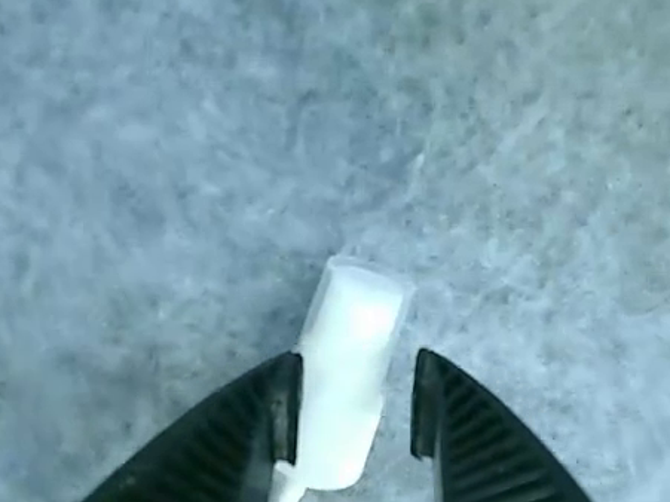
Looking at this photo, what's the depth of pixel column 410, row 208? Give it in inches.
5.3 inches.
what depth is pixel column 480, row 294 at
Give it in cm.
14.1 centimetres.
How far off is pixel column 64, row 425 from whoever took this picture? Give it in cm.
14.4 centimetres.
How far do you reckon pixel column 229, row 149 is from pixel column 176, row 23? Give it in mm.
25 millimetres.
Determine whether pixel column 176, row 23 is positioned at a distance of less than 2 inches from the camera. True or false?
False.
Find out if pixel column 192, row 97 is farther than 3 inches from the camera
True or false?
True.
